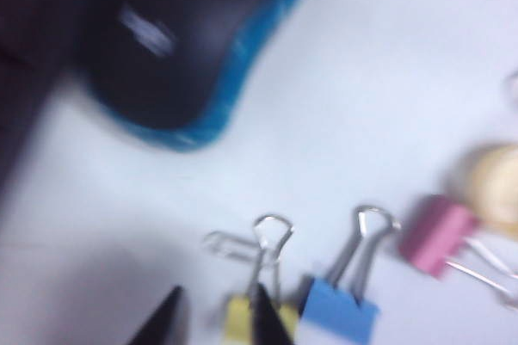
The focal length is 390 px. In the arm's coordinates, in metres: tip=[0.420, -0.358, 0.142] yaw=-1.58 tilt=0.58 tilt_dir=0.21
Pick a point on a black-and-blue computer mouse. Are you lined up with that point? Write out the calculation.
Black-and-blue computer mouse: pixel (184, 9)
Where the gripper would land: (253, 250)
Error right in the image ≈ -0.014 m
Error up in the image ≈ 0.073 m
Image right, in the arm's axes = (cos(yaw), sin(yaw)) = (cos(-1.58), sin(-1.58)) = (-0.009, -1.000)
Image up, in the arm's axes = (-sin(yaw), cos(yaw)) = (1.000, -0.009)
Move = error right · image right + error up · image up = -0.014 · (-0.009, -1.000) + 0.073 · (1.000, -0.009) = (0.073, 0.013) m
Target = tip + move = (0.420, -0.358) + (0.073, 0.013) = (0.493, -0.345) m
Distance to move = √(0.073² + 0.013²) = 0.074 m
Lined up (within 0.02 m)? 0.074 ≥ 0.02, so no
